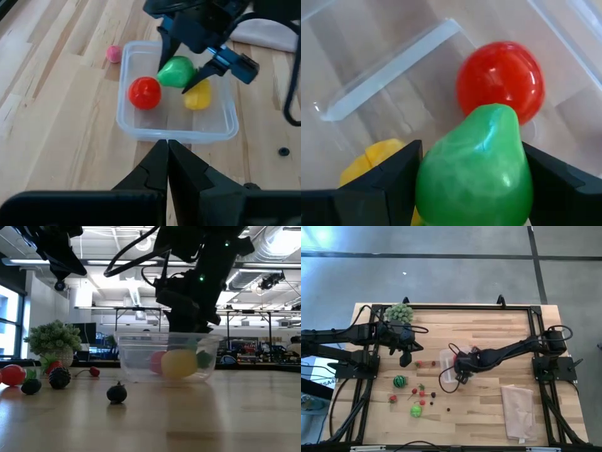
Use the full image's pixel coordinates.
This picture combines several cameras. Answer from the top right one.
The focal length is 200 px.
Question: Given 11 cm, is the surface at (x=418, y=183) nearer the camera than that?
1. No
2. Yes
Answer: 2

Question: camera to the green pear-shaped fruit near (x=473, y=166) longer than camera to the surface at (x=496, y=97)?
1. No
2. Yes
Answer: 1

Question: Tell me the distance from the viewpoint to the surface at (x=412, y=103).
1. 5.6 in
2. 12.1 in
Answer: 1

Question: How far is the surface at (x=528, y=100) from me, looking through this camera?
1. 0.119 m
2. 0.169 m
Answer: 1

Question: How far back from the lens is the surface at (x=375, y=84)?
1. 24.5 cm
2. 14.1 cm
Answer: 2

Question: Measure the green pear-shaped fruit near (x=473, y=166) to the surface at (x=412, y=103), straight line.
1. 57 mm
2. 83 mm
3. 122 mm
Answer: 2

